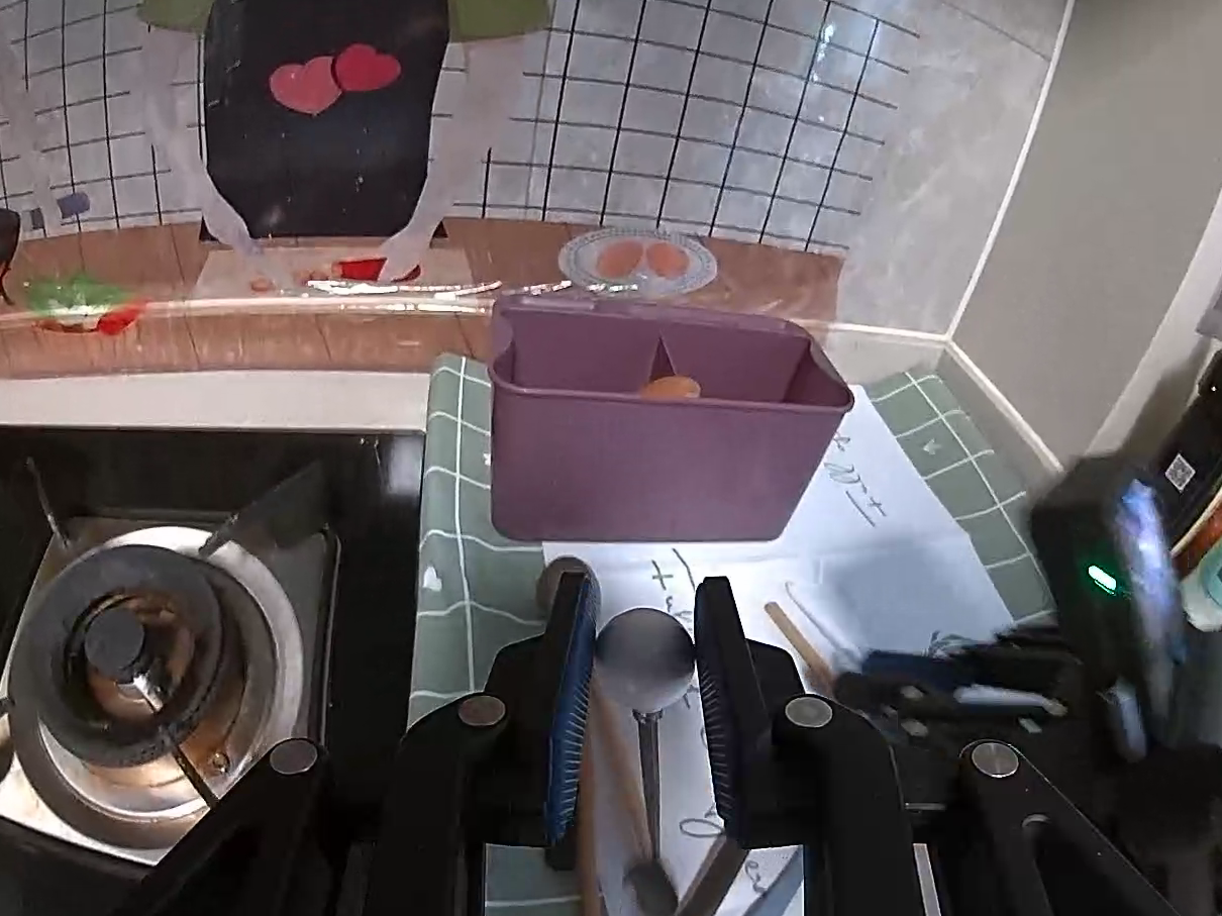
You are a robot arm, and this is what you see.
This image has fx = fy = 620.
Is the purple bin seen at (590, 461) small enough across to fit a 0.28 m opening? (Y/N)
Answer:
Y.
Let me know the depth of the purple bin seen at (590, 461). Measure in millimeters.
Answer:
308 mm.
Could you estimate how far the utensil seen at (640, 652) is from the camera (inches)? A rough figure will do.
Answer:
4 in.
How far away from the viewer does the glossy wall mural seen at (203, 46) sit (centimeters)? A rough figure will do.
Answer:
26 cm.
